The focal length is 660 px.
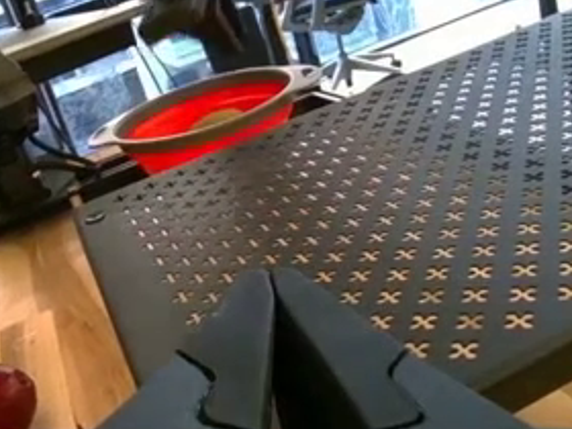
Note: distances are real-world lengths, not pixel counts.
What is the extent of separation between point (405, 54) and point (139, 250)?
3.789 m

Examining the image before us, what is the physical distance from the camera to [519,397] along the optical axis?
0.161m

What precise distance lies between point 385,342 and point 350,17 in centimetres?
370.0

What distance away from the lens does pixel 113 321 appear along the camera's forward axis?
21.9cm

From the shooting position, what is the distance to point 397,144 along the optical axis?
29.2 cm

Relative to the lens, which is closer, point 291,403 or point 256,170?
point 291,403

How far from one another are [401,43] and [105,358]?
12.112 ft

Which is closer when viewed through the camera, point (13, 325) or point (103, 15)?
point (13, 325)

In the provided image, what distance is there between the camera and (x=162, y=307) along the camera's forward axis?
0.217 m

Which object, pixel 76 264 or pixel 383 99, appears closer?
pixel 383 99

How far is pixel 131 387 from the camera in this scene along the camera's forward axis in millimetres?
427

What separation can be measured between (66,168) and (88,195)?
71 millimetres

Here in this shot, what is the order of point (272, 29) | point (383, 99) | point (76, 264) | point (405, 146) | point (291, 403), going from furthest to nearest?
point (272, 29) > point (76, 264) > point (383, 99) > point (405, 146) > point (291, 403)

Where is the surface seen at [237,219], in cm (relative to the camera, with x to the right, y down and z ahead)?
(-2.0, 0.2, 26.2)

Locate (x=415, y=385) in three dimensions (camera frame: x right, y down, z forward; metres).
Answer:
(0.013, 0.017, 0.069)

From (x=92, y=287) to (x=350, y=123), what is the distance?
0.327 metres

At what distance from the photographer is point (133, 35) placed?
1282mm

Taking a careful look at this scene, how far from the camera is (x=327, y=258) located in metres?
0.221

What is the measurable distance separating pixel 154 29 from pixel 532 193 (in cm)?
37.4

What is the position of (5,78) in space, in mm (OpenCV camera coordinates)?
(-301, -145, 675)

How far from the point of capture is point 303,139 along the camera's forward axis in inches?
12.77

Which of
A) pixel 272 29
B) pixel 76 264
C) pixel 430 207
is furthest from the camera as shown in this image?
pixel 272 29

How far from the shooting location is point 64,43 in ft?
4.019
